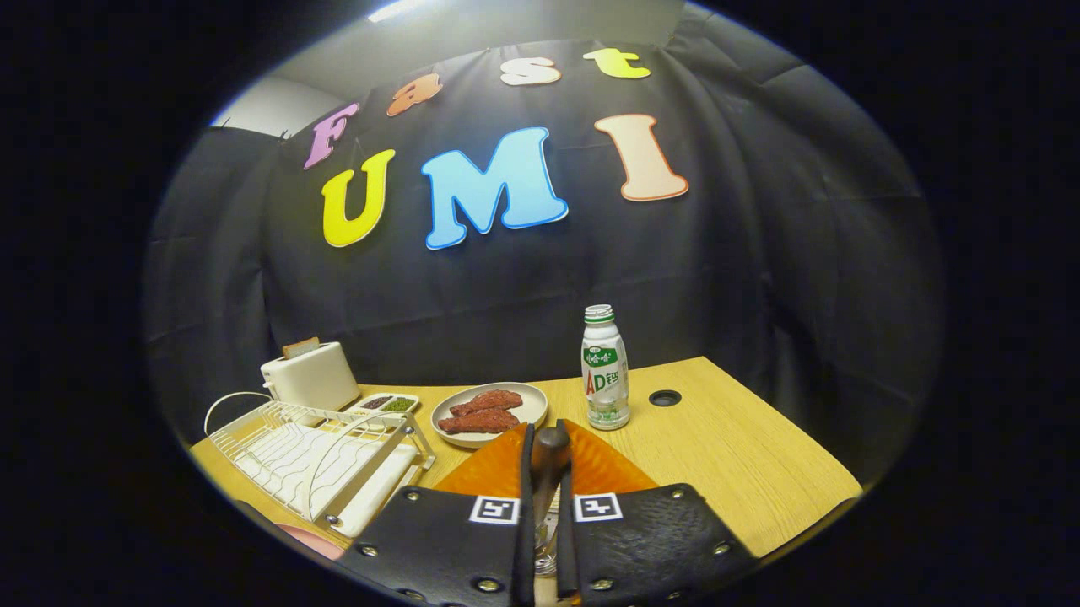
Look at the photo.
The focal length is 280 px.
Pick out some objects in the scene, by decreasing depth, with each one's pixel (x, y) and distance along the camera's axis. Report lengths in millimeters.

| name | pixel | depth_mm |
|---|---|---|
| yellow letter | [339, 231] | 609 |
| blue letter | [517, 164] | 551 |
| orange letter | [650, 176] | 523 |
| white plate | [533, 409] | 440 |
| white plastic bottle | [604, 365] | 331 |

